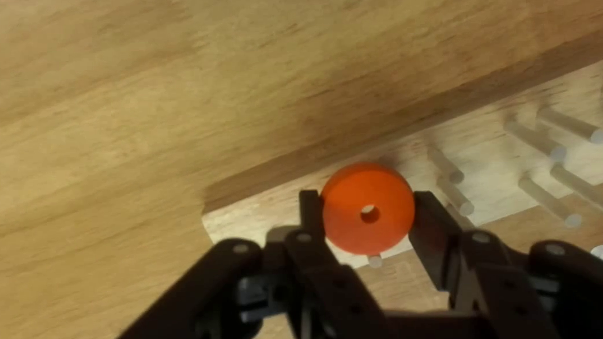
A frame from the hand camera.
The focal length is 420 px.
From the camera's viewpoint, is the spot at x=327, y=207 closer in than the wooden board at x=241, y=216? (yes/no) Yes.
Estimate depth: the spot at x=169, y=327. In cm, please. 8.7 cm.
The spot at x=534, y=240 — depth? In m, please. 0.215 m.
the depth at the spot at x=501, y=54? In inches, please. 7.2 in.
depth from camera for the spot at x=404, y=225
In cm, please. 16.2 cm.
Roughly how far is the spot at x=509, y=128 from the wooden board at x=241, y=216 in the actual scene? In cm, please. 12.3 cm.
